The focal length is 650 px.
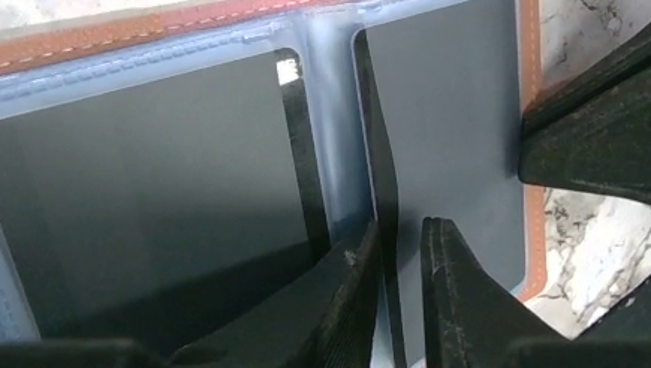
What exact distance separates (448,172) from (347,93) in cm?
3.7

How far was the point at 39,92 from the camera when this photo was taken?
4.22 inches

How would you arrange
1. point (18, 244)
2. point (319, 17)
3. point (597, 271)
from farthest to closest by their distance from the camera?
1. point (597, 271)
2. point (319, 17)
3. point (18, 244)

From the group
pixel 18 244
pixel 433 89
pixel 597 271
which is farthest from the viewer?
pixel 597 271

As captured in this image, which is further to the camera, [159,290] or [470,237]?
[470,237]

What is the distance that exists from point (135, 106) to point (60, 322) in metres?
0.038

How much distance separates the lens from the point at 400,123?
0.488 ft

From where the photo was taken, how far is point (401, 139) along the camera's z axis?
5.92 inches

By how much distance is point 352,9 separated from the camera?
13.6 cm

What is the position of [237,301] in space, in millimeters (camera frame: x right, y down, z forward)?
(-17, 23, 135)

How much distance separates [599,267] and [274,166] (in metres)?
0.150

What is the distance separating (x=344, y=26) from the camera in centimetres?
13.5

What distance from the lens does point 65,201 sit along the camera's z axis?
11.3cm

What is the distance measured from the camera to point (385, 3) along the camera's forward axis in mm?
139

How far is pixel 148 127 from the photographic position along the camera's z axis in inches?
4.62

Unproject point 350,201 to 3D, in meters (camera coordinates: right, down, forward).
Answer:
(0.006, 0.004, 0.146)

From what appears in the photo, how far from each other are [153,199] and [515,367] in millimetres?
96

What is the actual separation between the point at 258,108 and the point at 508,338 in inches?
2.76

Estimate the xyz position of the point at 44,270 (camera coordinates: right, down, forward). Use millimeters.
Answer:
(-44, 14, 114)

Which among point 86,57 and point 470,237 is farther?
point 470,237

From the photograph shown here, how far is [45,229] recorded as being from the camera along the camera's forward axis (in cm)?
11.2

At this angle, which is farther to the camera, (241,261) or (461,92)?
(461,92)
